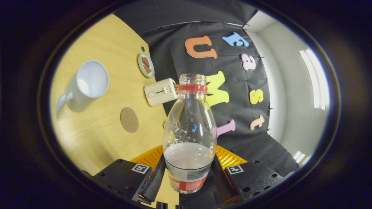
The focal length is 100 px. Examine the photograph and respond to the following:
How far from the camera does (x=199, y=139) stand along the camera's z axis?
82 mm

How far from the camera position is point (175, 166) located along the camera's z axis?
8.2 centimetres

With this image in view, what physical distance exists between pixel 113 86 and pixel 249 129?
54.04 inches

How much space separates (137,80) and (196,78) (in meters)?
0.449

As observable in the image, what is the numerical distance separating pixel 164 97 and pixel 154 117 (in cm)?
14.8

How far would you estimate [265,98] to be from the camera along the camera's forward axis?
1.010 metres

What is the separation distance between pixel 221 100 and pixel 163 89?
64.5 centimetres

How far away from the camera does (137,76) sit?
426mm

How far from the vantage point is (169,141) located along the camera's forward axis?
8.8 centimetres

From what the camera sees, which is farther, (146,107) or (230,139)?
(230,139)

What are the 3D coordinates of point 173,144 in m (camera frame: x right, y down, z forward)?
(-0.015, 0.041, 0.085)

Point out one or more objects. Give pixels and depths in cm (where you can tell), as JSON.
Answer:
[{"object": "white cup", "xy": [87, 84]}, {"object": "clear bottle", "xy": [189, 136]}, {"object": "round brown coaster", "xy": [129, 120], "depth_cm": 27.9}]

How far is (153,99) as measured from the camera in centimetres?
45.6

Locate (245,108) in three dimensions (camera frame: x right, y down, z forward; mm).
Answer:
(666, 1, 977)

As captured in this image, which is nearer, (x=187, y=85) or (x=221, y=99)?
(x=187, y=85)

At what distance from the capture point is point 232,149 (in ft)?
3.408

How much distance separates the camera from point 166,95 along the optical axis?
0.457 meters

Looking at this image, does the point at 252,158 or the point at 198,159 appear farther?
the point at 252,158
